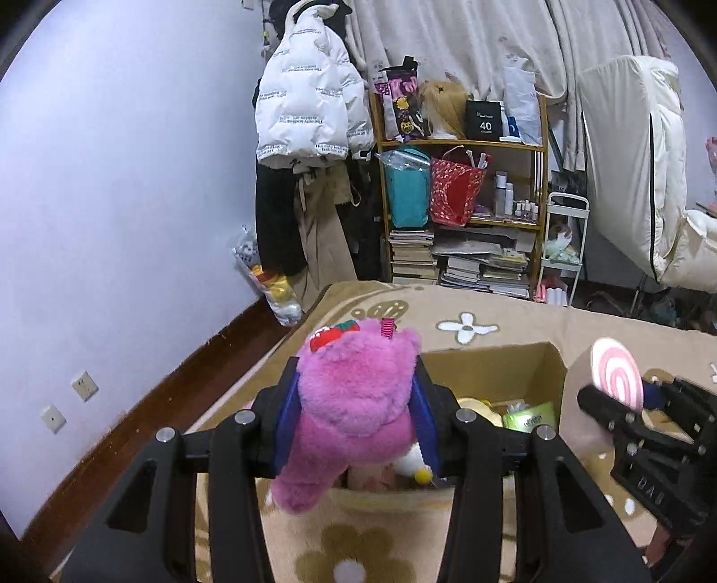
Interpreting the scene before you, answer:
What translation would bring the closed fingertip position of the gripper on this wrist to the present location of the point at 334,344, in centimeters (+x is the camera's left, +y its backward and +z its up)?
(0.7, 3.1, 1.6)

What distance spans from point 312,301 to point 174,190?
2.557 feet

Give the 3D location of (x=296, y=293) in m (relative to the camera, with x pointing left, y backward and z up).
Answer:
(0.261, -1.233, -0.006)

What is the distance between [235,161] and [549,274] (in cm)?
148.7

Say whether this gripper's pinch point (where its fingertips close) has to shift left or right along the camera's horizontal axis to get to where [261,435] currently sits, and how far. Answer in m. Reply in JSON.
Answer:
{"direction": "left", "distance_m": 0.028}

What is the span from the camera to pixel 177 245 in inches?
35.90

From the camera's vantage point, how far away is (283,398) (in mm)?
89

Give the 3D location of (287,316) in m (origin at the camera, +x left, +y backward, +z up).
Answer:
(0.319, -1.291, -0.113)

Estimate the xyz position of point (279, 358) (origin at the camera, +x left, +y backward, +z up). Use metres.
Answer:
(0.137, -0.484, -0.120)

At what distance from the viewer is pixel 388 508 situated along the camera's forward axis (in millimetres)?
201

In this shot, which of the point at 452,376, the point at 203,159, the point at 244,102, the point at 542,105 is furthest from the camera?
the point at 244,102

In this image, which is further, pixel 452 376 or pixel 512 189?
pixel 512 189

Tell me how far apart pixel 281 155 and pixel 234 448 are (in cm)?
85.5

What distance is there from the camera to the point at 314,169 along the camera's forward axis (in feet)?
3.324

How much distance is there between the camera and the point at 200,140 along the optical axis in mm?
887

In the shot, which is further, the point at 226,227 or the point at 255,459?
the point at 226,227

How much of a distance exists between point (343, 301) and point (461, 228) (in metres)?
0.770

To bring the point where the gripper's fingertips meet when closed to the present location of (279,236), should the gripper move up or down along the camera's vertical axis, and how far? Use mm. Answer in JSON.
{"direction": "up", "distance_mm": 258}

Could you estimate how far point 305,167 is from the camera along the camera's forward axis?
0.964m

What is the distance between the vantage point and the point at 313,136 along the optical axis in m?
0.748

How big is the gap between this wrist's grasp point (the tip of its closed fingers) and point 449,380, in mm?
208

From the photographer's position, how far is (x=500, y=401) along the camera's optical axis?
313 mm

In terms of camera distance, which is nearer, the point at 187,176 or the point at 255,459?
the point at 255,459

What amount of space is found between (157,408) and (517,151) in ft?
6.332

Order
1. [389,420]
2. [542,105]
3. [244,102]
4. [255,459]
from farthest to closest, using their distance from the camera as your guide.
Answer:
[244,102]
[542,105]
[389,420]
[255,459]

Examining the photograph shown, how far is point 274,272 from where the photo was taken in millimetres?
1154

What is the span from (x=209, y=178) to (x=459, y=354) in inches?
44.98
